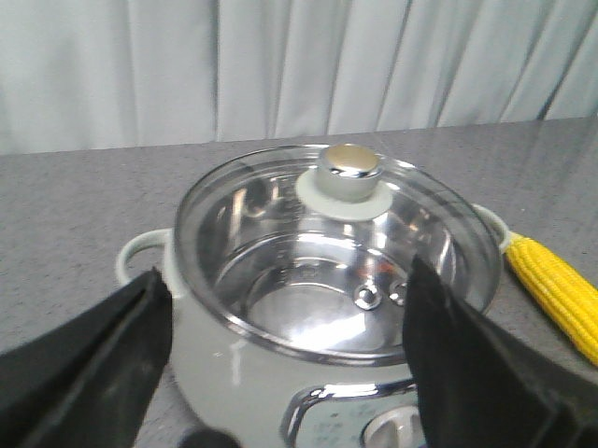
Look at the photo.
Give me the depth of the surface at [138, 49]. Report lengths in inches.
23.4 in.
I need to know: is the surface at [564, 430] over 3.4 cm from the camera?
yes
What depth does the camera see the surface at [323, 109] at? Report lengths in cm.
Maybe 75.9 cm.
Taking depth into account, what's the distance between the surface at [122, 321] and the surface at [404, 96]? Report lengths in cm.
~75.9 cm
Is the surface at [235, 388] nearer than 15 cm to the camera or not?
no
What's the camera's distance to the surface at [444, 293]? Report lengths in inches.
Roughly 3.9 in.
